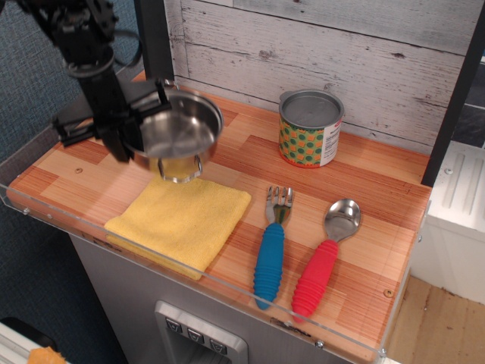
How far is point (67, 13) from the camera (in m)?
0.340
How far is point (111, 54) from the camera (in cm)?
36.0
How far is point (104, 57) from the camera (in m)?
0.353
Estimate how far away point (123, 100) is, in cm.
38.8
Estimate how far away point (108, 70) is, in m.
0.356
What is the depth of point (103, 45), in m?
0.354
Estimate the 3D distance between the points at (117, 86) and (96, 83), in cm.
1.7
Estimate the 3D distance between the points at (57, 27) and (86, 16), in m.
0.022
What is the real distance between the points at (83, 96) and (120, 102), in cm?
3.9
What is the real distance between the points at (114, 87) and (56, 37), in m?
0.059
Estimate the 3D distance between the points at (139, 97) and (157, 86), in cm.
1.8
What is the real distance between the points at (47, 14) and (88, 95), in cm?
6.5
